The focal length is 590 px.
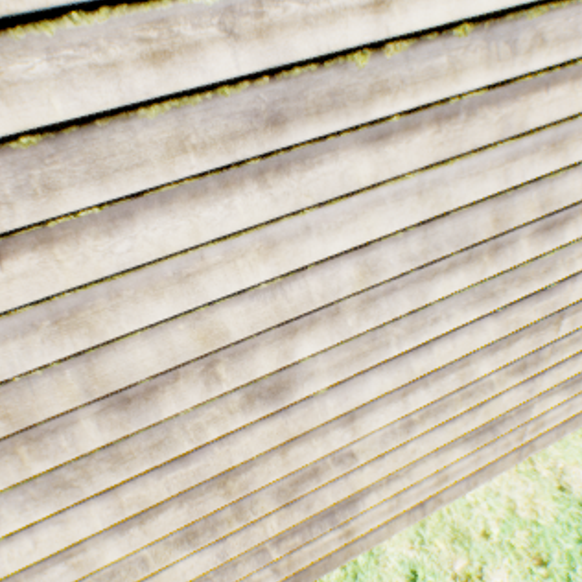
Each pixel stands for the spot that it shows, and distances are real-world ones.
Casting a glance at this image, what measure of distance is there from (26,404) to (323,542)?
215cm

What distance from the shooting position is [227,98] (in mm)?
1665

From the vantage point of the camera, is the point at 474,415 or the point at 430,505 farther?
the point at 430,505

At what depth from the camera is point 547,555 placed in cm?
372

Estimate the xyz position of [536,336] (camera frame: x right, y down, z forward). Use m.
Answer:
(1.33, 0.26, 3.40)

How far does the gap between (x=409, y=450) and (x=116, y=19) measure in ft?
8.80

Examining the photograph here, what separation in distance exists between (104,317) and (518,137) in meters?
1.74

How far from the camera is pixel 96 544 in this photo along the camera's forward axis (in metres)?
2.33

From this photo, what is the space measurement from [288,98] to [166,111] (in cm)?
39

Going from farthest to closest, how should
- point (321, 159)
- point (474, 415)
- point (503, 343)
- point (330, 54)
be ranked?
point (474, 415) → point (503, 343) → point (321, 159) → point (330, 54)

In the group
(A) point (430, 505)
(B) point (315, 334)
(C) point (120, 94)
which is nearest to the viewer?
(C) point (120, 94)

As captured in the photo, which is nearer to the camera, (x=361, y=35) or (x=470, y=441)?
(x=361, y=35)

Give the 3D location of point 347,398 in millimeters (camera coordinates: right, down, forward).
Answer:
(244, 501, 2744)

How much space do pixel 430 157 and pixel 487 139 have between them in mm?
277

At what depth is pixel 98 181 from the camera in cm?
157

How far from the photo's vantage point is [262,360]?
230 cm

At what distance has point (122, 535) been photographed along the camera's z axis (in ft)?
7.82

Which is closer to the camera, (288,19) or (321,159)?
(288,19)

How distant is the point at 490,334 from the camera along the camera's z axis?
3126 millimetres

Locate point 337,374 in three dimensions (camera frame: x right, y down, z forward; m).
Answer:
(0.19, 0.37, 2.61)

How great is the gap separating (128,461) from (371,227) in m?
1.28

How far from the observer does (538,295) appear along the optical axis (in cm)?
318

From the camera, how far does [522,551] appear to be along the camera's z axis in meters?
3.74
